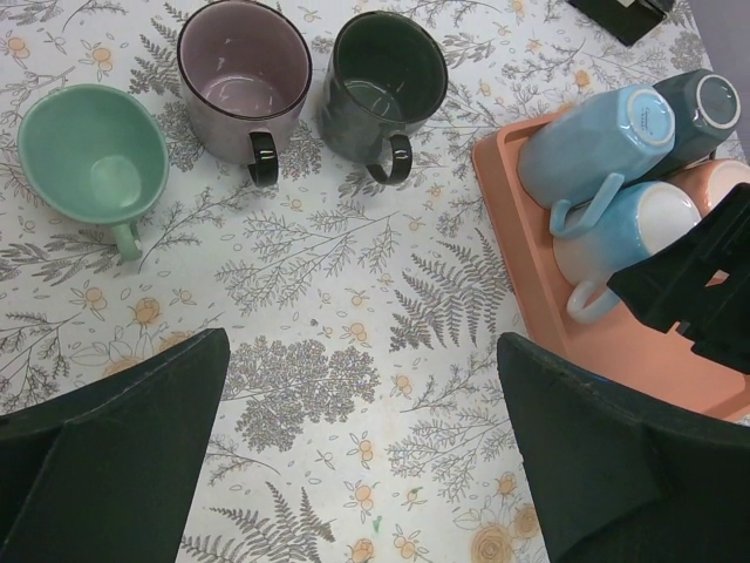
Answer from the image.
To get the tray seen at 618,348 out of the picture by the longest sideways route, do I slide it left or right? Left.
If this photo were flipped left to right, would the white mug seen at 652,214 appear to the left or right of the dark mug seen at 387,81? Left.
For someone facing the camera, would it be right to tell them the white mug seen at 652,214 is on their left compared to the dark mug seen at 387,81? Yes.
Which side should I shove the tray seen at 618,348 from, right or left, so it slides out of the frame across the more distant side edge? Right.
